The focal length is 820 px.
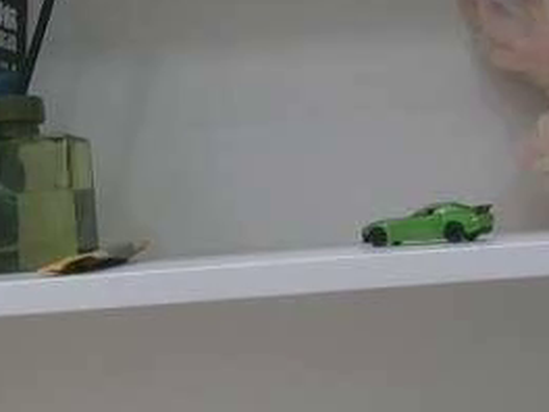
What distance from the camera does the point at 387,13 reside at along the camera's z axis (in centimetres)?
67.3

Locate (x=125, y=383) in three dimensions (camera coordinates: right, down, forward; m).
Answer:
(-0.124, 0.148, 0.668)

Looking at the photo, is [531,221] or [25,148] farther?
[531,221]

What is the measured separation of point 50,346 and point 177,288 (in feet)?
0.923

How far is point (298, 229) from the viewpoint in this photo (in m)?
0.670

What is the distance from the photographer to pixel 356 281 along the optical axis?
0.433 m

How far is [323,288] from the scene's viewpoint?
0.433 metres

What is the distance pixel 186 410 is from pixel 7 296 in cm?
27.4

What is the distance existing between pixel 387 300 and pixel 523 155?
0.160 meters

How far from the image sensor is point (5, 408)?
66.9 centimetres

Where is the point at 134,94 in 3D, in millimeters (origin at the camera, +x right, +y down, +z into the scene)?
(-113, -88, 673)

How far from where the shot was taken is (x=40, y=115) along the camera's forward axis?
56.0 cm

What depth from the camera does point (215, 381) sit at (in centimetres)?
66.8

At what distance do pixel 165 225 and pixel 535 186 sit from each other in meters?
0.302

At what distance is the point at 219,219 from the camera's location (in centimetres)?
67.1

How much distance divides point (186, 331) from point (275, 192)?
0.136m

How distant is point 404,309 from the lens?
66.8 cm

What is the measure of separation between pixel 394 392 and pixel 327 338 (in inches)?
2.82

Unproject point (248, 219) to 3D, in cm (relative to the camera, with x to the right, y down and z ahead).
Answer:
(-2.2, 1.2, 67.1)
